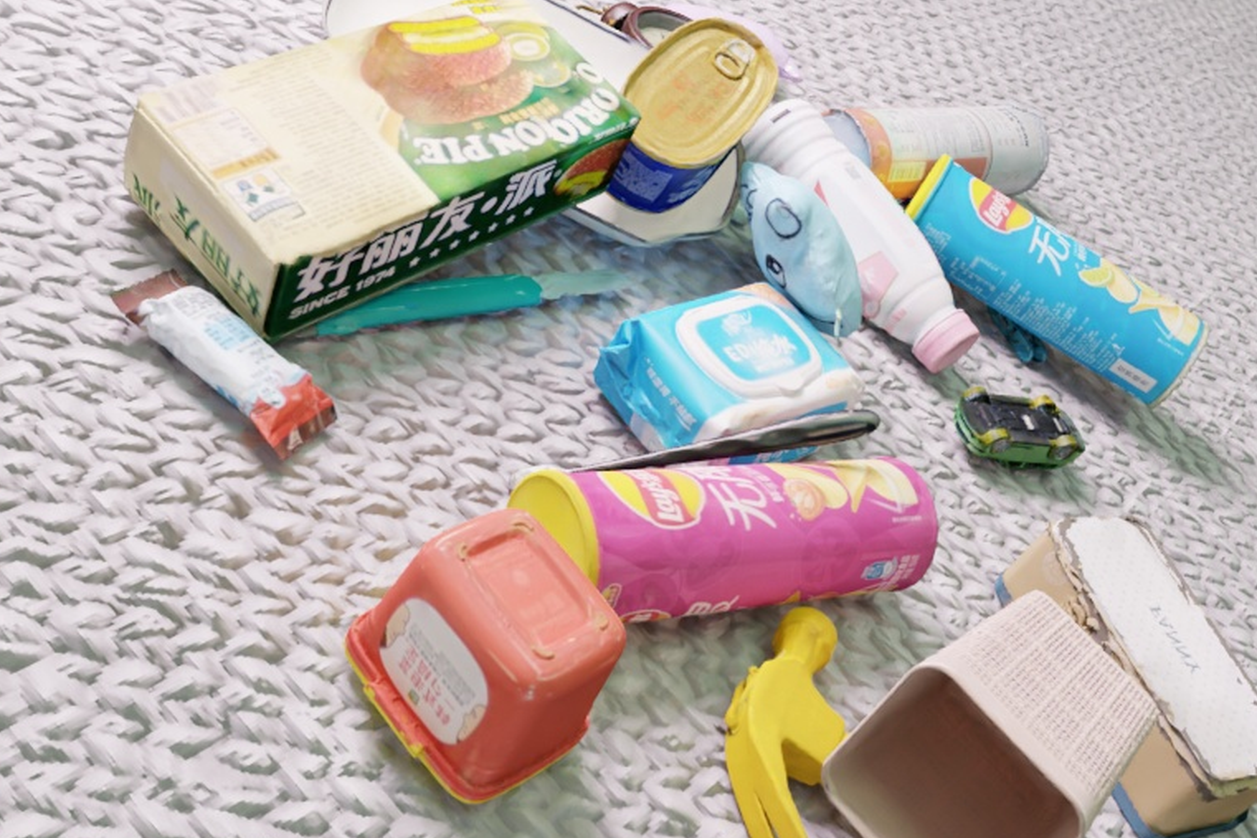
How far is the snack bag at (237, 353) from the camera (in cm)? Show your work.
Opposite edges: (146, 280), (315, 435)
Physical size across the view ≈ 10.1 cm
Apparent size = √((315 − 146)² + (435 − 280)²) = 229 px
Focal length ≈ 1520 px
Depth = focal length × physical size / apparent size = 1520 × 10.1 / 229 = 67.0 cm
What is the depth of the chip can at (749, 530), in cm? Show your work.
Opposite edges: (507, 505), (929, 489)
Physical size across the view ≈ 19.8 cm
Apparent size = √((929 − 507)² + (505 − 489)²) = 422 px
Depth = focal length × physical size / apparent size = 1520 × 19.8 / 422 = 71.3 cm
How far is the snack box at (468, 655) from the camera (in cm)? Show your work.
Opposite edges: (410, 560), (575, 745)
Physical size across the view ≈ 9.7 cm
Apparent size = √((575 − 410)² + (745 − 560)²) = 248 px
Depth = focal length × physical size / apparent size = 1520 × 9.7 / 248 = 59.5 cm
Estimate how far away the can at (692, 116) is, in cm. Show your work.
Opposite edges: (745, 27), (616, 200)
Physical size across the view ≈ 12.7 cm
Apparent size = √((745 − 616)² + (200 − 27)²) = 216 px
Depth = focal length × physical size / apparent size = 1520 × 12.7 / 216 = 89.4 cm
